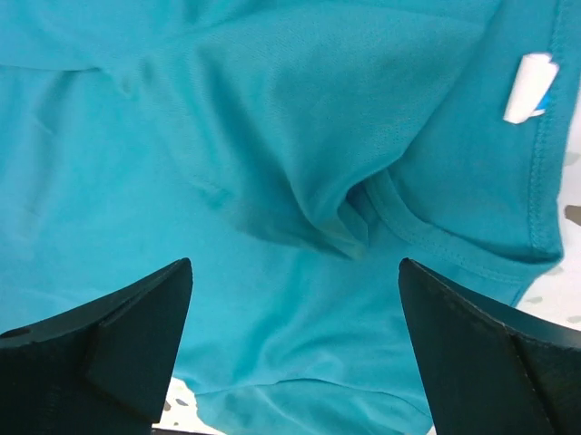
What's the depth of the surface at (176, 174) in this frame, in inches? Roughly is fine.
It's about 8 inches away.
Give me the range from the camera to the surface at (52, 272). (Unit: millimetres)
About 273 millimetres.
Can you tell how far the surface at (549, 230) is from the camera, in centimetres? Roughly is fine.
It's 17 centimetres away.
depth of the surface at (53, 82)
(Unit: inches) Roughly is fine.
8 inches.
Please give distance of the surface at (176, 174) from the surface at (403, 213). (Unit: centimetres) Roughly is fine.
About 13 centimetres apart.
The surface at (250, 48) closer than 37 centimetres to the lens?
yes
